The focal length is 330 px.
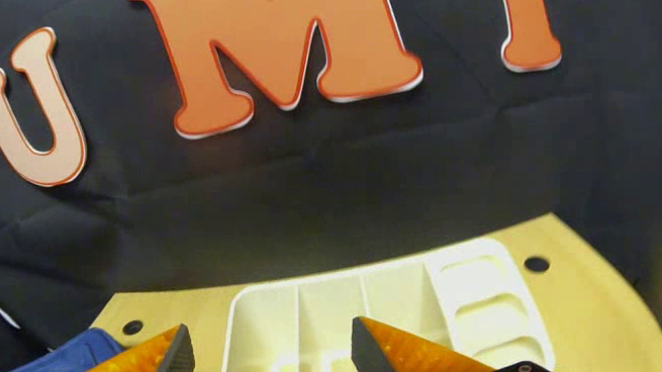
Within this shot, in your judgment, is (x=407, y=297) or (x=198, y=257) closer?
(x=407, y=297)

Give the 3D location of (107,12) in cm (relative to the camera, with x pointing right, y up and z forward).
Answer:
(-29.6, 28.7, 31.3)

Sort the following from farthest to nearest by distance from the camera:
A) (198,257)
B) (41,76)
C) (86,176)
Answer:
(198,257) → (86,176) → (41,76)

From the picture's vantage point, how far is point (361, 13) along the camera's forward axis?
1.146 ft

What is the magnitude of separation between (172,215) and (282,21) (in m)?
0.400

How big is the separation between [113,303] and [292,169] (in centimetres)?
57.6

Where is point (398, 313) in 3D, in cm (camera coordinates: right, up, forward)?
(9.6, -18.6, 38.9)

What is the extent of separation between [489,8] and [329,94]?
11.04 inches

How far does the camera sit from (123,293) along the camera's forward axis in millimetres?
620

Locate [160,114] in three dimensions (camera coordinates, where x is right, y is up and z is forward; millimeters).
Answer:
(-239, 118, 406)

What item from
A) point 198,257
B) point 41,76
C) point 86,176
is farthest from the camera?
point 198,257

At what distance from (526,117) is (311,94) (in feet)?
1.115

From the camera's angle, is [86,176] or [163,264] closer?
[86,176]

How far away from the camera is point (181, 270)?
1.941 feet

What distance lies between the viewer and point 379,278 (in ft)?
1.204

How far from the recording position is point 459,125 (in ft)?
1.453

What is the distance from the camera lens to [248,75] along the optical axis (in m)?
0.385

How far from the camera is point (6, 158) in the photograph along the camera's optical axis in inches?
15.33

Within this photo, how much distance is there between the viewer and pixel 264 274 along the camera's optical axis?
61.2cm

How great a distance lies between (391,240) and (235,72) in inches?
16.00

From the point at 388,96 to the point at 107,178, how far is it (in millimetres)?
471

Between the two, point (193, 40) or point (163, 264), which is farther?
point (163, 264)

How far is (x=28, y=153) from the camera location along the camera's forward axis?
0.398 m
